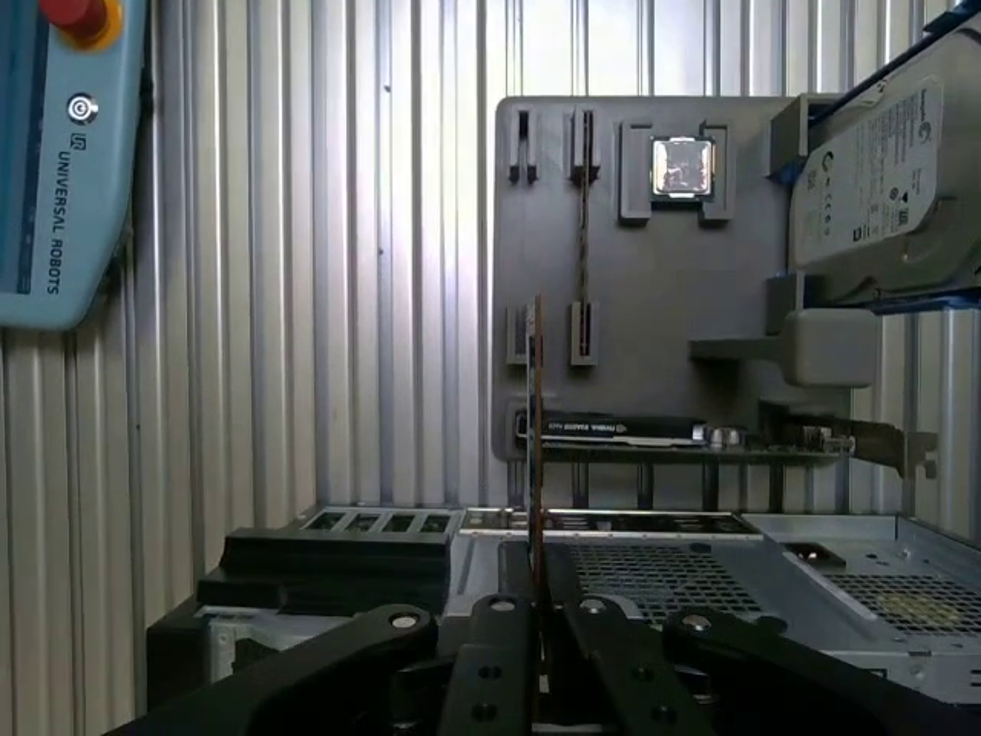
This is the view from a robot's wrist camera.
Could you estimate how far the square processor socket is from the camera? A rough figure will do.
about 338mm
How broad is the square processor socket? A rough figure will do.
about 33mm
